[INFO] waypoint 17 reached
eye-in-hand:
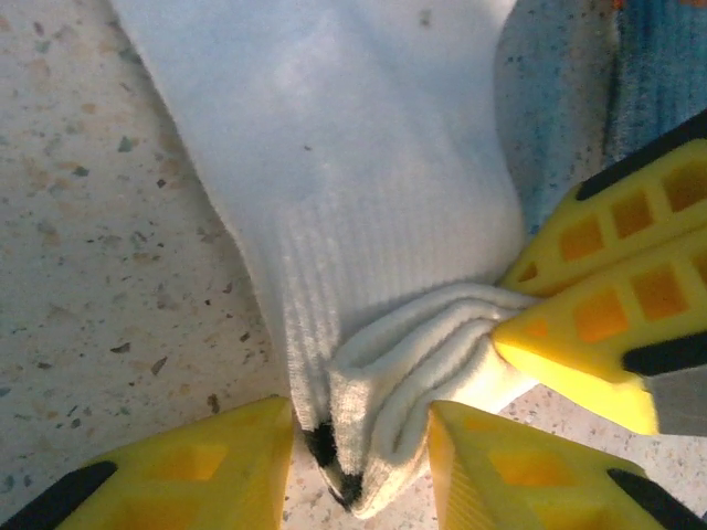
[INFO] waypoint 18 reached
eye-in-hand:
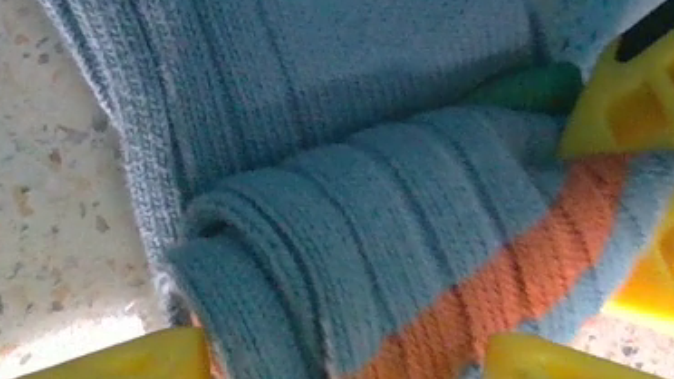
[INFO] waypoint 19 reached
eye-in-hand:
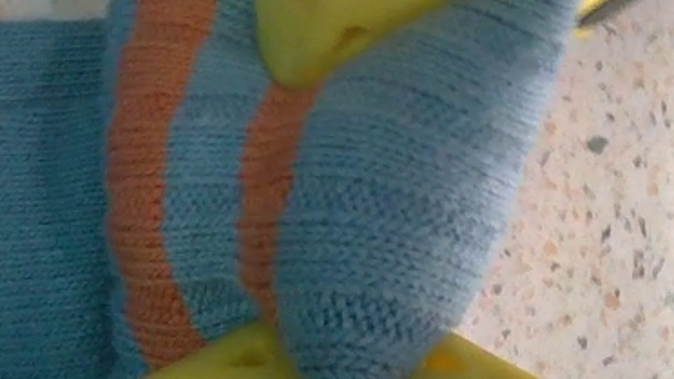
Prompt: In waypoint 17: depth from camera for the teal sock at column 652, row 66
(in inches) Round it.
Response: The estimated depth of the teal sock at column 652, row 66 from the camera is 5 inches.

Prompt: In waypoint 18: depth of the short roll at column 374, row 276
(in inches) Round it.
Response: The distance between the lens and the short roll at column 374, row 276 is 4 inches.

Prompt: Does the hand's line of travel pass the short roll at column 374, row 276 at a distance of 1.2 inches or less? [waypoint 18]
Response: Yes

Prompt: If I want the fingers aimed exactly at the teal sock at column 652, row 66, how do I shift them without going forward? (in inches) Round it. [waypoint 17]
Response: Pointing the fingers straight at the teal sock at column 652, row 66 calls for a shift of 4 inches right and 3 inches up.

